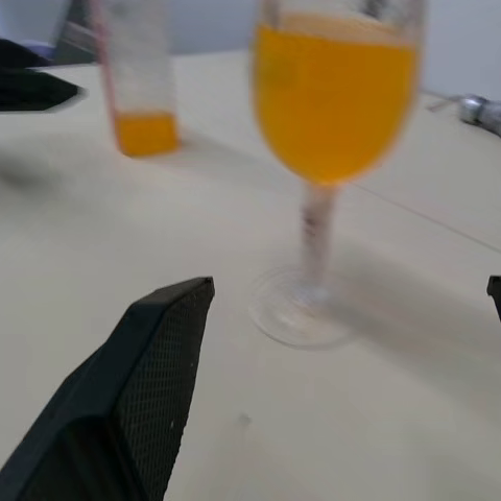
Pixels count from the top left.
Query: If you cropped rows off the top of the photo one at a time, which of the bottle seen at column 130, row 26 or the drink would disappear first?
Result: The bottle
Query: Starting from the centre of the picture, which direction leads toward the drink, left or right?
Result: Left
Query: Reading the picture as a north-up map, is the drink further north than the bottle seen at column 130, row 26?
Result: No
